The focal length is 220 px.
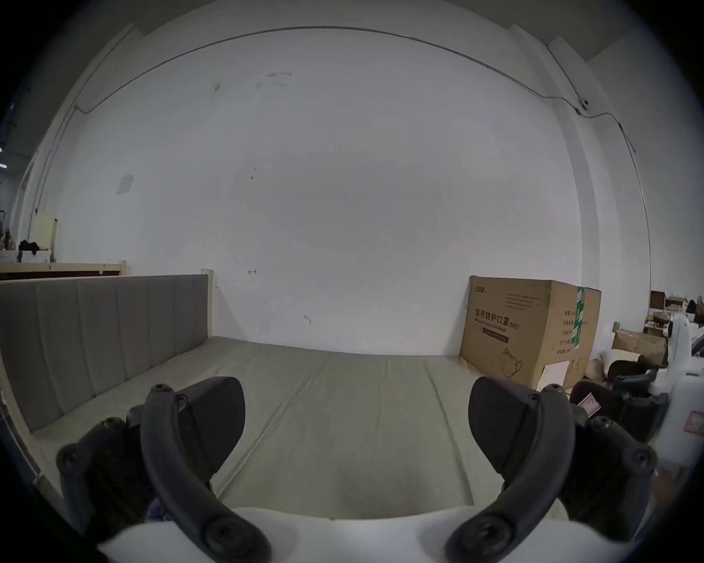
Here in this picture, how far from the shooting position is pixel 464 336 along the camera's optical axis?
46.56 inches

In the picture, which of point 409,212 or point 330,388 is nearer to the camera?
point 330,388

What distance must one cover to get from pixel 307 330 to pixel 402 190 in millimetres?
936

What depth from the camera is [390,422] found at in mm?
549

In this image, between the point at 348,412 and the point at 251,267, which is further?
the point at 251,267

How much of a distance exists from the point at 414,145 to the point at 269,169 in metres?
0.880

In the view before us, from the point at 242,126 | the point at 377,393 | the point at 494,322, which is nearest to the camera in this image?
the point at 377,393

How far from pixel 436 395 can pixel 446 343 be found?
539 mm

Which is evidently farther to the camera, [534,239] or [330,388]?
[534,239]

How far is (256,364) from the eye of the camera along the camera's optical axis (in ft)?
2.748

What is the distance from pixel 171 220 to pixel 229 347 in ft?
3.005

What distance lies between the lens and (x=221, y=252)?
1.090 m

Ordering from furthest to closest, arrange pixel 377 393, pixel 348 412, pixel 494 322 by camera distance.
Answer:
1. pixel 494 322
2. pixel 377 393
3. pixel 348 412

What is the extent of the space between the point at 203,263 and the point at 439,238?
1.377m

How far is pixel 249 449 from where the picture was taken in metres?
0.370

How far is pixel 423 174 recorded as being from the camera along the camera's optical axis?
1.136 m

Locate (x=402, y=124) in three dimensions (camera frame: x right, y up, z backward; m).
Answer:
(0.312, 0.990, -1.115)

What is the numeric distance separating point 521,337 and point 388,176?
1.064m

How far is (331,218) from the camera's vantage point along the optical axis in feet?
3.681

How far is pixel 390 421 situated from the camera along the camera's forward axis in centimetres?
55.2

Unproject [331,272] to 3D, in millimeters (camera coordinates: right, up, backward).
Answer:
(-107, 48, -1134)

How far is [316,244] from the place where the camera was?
112.3 centimetres

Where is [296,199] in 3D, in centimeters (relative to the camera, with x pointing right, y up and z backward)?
(-30.6, 44.6, -110.6)
